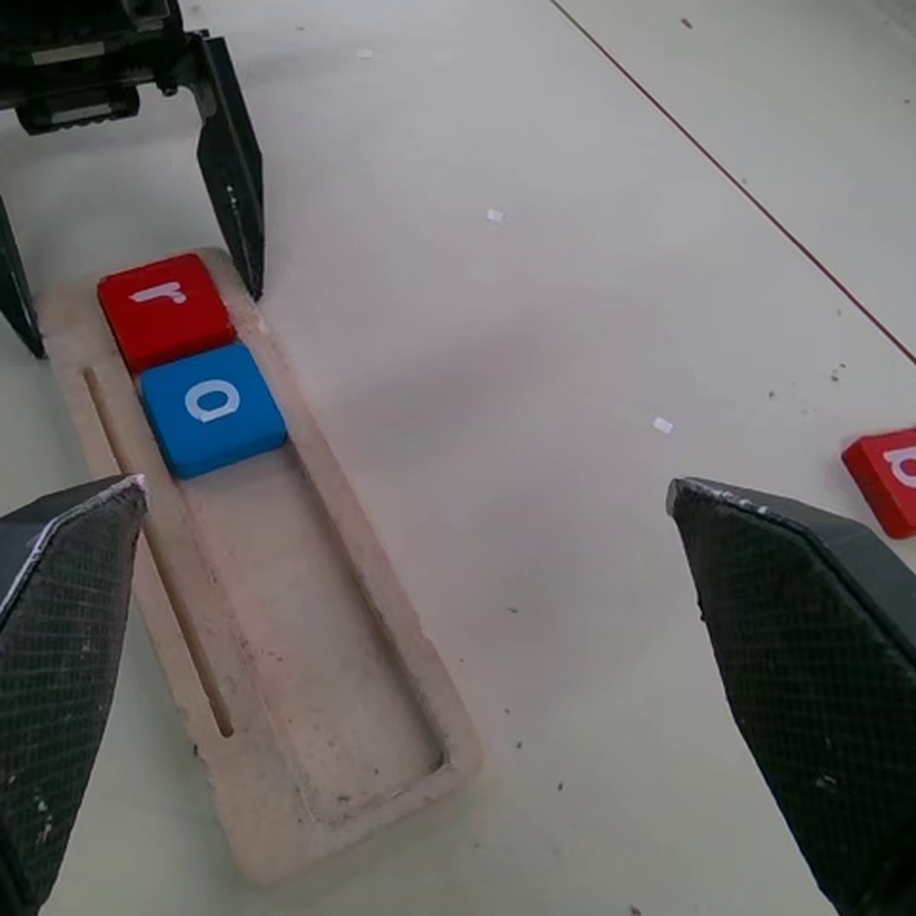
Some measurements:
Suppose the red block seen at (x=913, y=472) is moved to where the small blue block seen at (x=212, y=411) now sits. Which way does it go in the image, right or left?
left

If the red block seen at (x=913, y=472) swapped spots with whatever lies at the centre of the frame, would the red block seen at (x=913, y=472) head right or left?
left

